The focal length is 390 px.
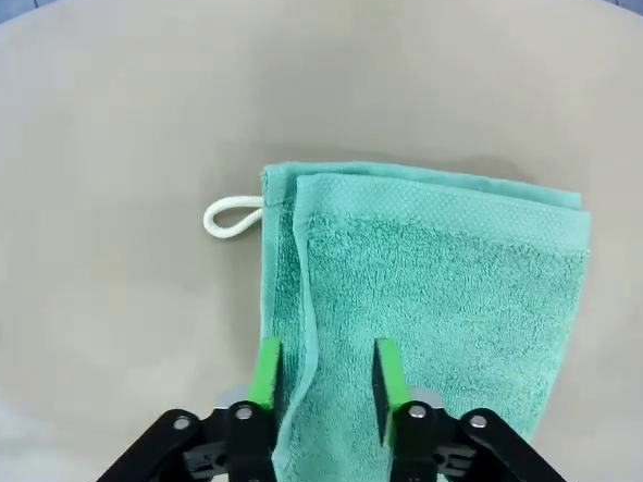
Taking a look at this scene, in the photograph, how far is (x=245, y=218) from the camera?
193 millimetres

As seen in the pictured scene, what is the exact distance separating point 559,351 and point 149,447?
0.612 feet

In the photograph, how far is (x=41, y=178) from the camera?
18.2 cm

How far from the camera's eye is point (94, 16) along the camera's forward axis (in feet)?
0.547

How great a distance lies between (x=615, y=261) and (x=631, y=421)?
0.544 feet

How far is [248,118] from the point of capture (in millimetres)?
183

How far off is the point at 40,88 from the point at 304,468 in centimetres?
24.8

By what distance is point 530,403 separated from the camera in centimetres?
17.5

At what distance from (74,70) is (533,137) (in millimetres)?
255

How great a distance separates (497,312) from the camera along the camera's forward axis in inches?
6.50

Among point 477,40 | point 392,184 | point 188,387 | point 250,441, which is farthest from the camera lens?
point 188,387

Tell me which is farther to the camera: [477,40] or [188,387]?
[188,387]

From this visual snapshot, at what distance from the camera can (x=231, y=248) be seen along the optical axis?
0.640 feet

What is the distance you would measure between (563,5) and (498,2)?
0.049 m

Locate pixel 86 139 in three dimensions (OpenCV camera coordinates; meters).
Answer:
(-0.125, -0.055, 0.180)

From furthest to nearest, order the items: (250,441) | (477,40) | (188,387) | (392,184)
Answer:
1. (188,387)
2. (477,40)
3. (392,184)
4. (250,441)

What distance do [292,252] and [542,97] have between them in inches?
6.38

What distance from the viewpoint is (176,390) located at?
21.0cm

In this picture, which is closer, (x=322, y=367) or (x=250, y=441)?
(x=250, y=441)

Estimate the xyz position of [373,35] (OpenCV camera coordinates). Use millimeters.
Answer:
(26, -103, 178)

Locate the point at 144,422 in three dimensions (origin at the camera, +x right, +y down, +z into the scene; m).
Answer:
(-0.113, 0.115, 0.214)

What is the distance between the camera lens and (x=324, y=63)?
0.180m

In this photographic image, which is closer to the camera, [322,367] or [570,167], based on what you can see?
[322,367]
